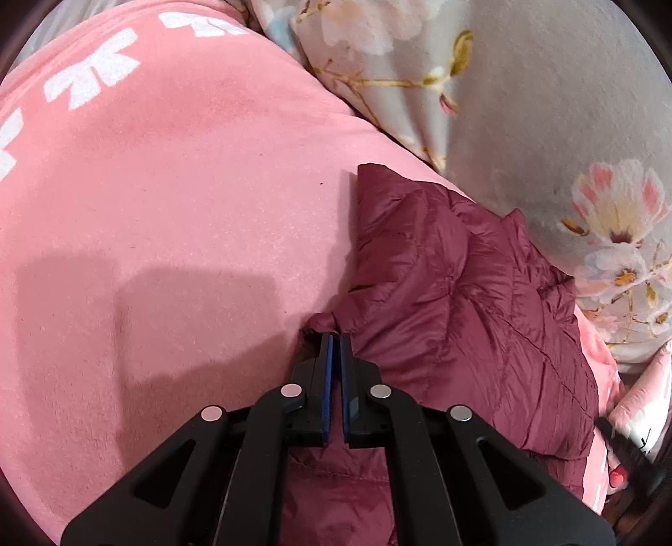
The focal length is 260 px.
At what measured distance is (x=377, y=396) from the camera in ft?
0.244

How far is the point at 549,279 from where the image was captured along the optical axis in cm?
29.3

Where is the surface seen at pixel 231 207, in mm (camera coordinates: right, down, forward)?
(-66, -41, 150)

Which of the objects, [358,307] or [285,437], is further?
[358,307]

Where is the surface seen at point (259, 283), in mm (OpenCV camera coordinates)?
(-42, 6, 137)

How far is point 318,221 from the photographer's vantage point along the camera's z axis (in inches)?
7.02

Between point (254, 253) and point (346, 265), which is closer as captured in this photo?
point (254, 253)

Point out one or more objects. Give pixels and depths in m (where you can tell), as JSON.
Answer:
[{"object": "pink fleece blanket", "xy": [168, 210], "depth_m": 0.128}, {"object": "grey floral quilt", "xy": [546, 126]}, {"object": "maroon quilted puffer jacket", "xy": [454, 303], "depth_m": 0.175}]

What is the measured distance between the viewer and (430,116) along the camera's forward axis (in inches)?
10.54

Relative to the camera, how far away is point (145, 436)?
7.2 centimetres

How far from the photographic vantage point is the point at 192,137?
15.8 cm

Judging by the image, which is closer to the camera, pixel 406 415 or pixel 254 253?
pixel 406 415

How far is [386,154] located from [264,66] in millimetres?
173

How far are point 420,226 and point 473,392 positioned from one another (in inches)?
5.14

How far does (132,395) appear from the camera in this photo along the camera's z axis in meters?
0.078

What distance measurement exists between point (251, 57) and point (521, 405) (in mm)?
425

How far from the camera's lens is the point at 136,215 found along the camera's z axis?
115 millimetres

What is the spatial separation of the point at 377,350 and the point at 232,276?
0.287 feet
